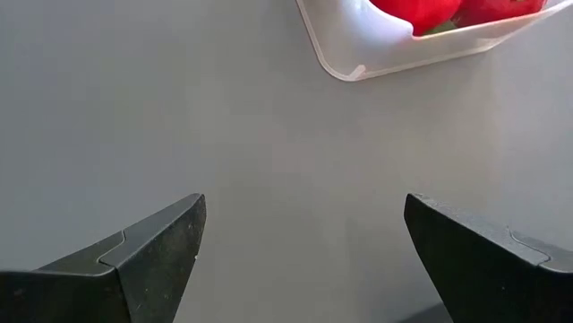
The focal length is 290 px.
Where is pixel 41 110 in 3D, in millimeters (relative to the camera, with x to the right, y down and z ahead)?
(-156, -33, 185)

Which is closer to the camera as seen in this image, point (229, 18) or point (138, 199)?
point (138, 199)

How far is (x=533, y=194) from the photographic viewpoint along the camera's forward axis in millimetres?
238

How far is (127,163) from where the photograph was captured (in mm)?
187

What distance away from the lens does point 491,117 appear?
247 mm

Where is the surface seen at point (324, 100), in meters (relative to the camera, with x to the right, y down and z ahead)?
(0.030, -0.046, 0.221)

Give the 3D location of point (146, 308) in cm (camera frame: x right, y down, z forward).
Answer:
(-3.3, 3.5, 6.9)

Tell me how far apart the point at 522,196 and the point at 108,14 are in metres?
0.35

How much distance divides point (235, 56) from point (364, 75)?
0.324 ft

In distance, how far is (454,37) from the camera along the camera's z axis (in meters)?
0.19

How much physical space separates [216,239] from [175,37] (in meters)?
0.15

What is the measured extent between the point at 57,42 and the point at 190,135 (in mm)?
110

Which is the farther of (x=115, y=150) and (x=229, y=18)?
(x=229, y=18)

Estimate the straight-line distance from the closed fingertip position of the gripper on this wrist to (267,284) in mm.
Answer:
99

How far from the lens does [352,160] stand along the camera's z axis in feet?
0.70

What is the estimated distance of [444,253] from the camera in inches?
3.36

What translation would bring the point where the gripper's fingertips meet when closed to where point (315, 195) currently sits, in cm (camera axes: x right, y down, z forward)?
(1.0, 0.4, 9.4)

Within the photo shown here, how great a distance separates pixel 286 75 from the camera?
22.0 centimetres

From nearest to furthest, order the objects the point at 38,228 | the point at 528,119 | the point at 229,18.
the point at 38,228 < the point at 229,18 < the point at 528,119

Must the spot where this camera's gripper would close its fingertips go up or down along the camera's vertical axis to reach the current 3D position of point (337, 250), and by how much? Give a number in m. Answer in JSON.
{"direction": "down", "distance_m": 0.041}

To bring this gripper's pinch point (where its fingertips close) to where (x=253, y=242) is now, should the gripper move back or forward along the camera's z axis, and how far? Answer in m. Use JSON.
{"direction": "forward", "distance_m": 0.080}

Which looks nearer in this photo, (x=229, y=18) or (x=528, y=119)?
(x=229, y=18)

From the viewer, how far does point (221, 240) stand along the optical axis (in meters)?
0.19

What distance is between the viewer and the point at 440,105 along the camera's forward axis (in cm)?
24.0

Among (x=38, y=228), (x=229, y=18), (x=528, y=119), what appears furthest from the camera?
(x=528, y=119)

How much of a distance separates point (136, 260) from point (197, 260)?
126 mm

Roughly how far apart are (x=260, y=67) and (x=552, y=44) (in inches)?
11.43
